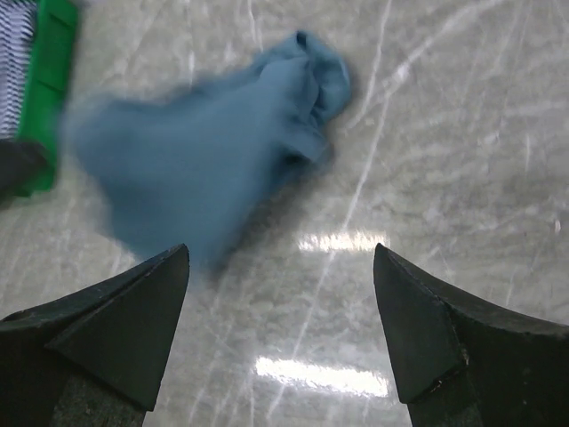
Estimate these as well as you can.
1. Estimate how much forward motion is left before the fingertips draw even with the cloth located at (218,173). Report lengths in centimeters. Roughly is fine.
16 cm
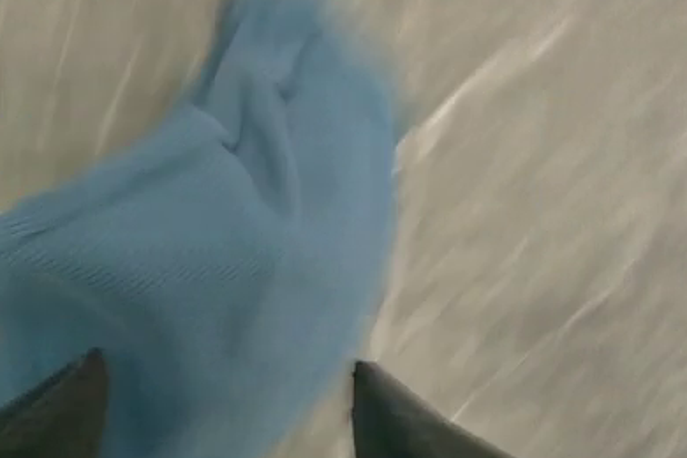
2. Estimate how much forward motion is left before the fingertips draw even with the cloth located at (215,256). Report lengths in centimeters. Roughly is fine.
16 cm
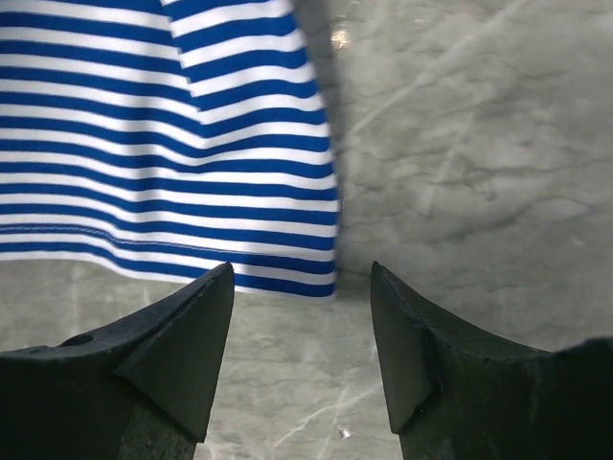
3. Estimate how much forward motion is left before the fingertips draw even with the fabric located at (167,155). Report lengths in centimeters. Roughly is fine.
4 cm
